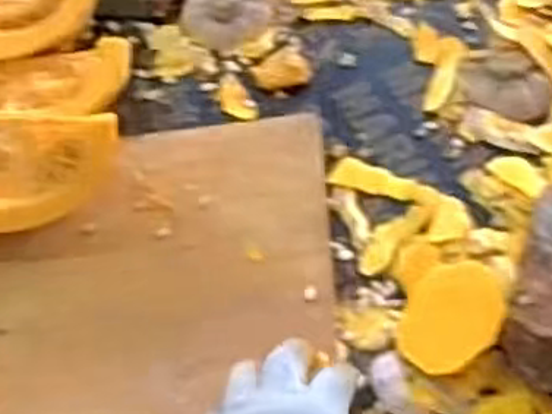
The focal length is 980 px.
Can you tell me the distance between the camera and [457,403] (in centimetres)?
64.4

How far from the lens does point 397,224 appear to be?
0.734m

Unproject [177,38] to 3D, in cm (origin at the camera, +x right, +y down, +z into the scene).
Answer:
(-8.9, -15.6, 90.1)

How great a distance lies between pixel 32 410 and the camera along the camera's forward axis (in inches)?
26.64

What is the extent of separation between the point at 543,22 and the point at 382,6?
6.15 inches

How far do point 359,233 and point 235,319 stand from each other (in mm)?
120

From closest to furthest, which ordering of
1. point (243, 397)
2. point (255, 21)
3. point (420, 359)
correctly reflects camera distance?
point (243, 397)
point (420, 359)
point (255, 21)

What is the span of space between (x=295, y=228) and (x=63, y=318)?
17.6 centimetres

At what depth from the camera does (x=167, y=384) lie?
2.188 feet

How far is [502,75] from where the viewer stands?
796mm

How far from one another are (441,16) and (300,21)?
0.129 meters

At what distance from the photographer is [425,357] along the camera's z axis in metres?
0.661

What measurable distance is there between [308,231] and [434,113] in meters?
0.164

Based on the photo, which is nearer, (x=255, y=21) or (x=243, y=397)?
(x=243, y=397)

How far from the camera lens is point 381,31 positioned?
864mm

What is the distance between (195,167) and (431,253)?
20.2cm

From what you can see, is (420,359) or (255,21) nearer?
(420,359)

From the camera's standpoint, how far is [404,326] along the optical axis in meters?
0.680

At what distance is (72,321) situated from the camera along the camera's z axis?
2.331ft

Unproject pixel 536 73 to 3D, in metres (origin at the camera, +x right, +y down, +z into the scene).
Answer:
(0.215, -0.110, 0.785)

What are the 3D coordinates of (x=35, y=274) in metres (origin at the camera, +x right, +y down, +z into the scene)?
(-0.175, 0.048, 0.741)

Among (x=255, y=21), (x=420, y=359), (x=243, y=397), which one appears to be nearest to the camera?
(x=243, y=397)
